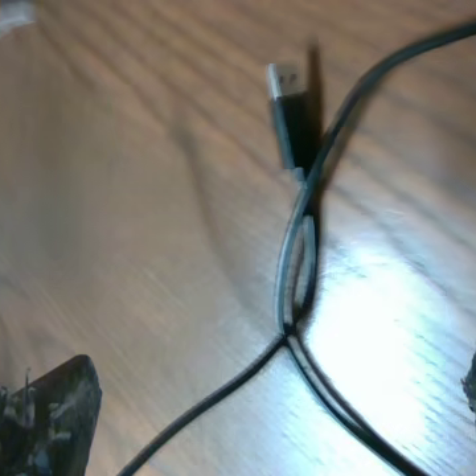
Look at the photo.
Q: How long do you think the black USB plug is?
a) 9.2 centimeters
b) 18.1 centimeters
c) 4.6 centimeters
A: c
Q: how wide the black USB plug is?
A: 1.5 centimeters
